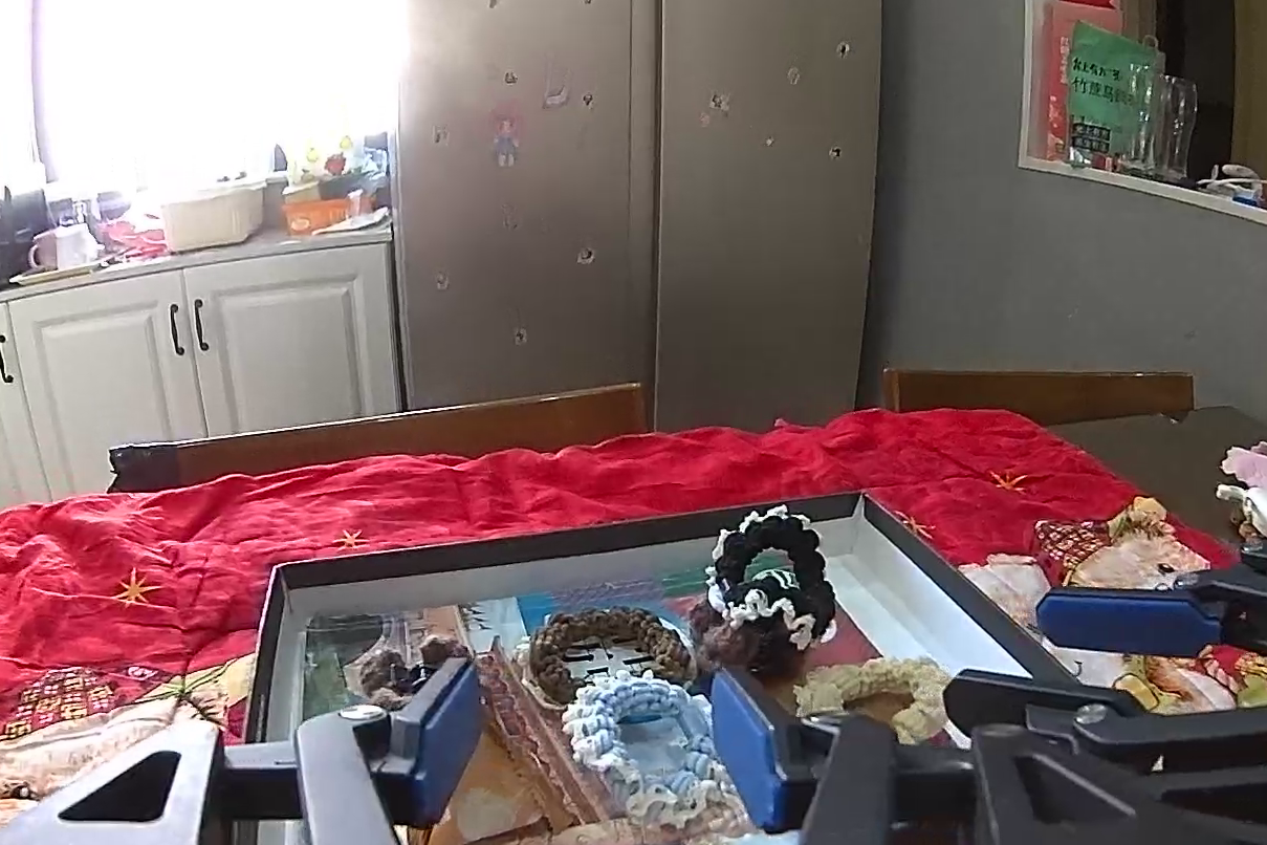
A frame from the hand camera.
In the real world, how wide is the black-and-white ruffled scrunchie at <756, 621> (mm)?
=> Something like 60 millimetres.
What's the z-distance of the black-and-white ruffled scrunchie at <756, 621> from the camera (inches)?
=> I'd say 12.3 inches.
